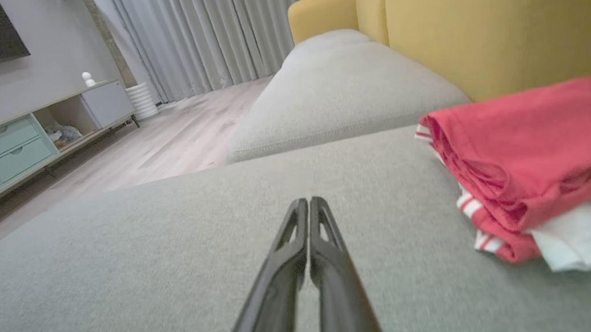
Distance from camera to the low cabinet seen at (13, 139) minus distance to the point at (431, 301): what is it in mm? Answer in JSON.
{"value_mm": 1624}

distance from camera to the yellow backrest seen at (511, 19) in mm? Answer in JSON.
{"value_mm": 452}

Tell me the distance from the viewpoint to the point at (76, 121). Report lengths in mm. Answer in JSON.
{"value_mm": 2432}

